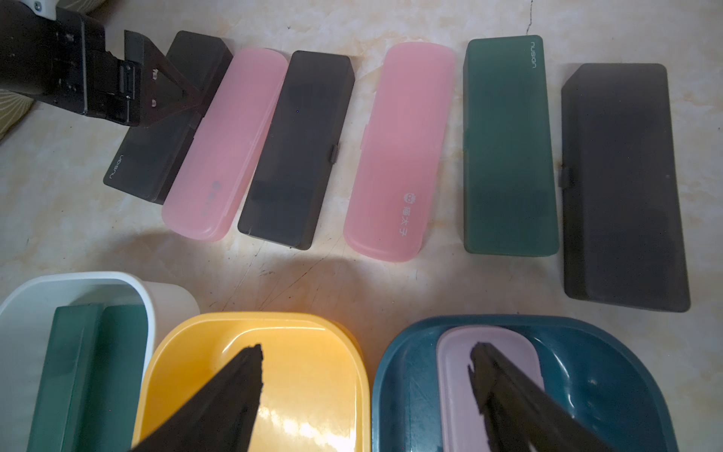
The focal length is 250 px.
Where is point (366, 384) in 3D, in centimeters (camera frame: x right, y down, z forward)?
(0.3, 10.1, 17.1)

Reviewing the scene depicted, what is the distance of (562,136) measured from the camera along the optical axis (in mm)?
248

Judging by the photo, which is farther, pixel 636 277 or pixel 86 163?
pixel 86 163

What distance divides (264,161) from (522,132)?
0.833 ft

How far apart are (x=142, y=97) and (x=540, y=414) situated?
0.316 metres

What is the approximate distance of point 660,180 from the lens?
0.206 m

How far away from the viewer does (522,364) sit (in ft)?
0.638

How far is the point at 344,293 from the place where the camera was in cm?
24.8

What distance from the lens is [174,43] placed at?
0.329m

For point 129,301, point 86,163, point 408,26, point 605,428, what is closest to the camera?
point 605,428

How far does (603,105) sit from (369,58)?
24.2 centimetres

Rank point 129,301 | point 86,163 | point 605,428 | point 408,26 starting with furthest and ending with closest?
point 86,163 → point 408,26 → point 129,301 → point 605,428

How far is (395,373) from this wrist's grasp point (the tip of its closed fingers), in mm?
134

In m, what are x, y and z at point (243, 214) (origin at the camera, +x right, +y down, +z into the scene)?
(-0.120, -0.008, 0.256)

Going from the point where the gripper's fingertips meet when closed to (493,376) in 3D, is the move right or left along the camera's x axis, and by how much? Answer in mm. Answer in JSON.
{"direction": "right", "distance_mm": 38}

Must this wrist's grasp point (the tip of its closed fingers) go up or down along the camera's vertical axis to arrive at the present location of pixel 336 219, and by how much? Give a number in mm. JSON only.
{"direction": "up", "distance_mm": 54}

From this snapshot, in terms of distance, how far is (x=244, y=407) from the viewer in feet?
0.278

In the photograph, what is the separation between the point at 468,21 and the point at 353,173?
0.736 ft

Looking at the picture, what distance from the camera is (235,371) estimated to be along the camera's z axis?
0.265ft

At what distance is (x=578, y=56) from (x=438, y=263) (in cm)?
25.6

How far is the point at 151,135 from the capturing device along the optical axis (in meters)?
0.302

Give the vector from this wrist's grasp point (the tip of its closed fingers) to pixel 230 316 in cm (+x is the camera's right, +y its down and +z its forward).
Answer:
(-10.4, 1.4, 9.5)

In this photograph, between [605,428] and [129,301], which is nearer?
[605,428]

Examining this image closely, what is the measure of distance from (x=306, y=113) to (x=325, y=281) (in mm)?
168

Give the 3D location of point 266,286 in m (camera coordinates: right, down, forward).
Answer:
(-0.099, 0.060, 0.262)

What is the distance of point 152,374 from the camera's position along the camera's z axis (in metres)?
0.185

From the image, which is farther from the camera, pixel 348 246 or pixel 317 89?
pixel 317 89
